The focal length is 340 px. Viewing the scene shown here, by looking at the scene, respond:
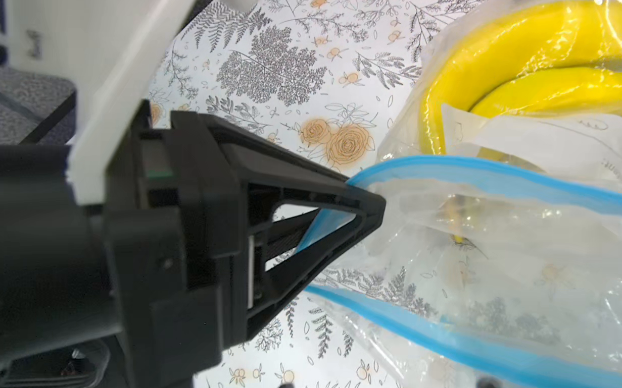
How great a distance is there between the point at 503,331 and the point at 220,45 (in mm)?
460

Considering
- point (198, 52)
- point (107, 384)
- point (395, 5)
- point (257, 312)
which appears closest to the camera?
point (257, 312)

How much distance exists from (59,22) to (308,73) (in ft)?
1.034

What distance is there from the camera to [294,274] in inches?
5.43

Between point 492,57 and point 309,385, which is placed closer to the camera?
point 492,57

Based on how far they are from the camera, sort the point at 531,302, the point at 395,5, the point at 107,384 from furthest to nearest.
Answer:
the point at 395,5, the point at 107,384, the point at 531,302

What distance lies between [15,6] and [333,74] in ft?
1.012

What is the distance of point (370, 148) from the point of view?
31.1cm

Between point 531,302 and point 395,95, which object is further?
point 395,95

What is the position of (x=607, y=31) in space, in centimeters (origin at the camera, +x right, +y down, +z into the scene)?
(18.3, -9.5, 18.1)

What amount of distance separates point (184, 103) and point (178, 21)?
401mm

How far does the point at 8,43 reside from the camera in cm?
9.5

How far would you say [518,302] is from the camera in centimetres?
20.0

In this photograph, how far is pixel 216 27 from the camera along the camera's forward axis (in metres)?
0.512

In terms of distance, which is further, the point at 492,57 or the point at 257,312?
the point at 492,57

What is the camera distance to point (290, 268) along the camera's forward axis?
13.9 centimetres

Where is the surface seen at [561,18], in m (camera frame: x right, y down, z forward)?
(0.155, -0.102, 0.187)

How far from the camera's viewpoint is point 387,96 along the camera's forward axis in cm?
32.9

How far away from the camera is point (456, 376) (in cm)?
20.2

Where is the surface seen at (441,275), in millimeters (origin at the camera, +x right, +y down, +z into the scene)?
(96, 55, 231)

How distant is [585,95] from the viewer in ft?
0.617

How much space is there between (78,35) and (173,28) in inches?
1.04
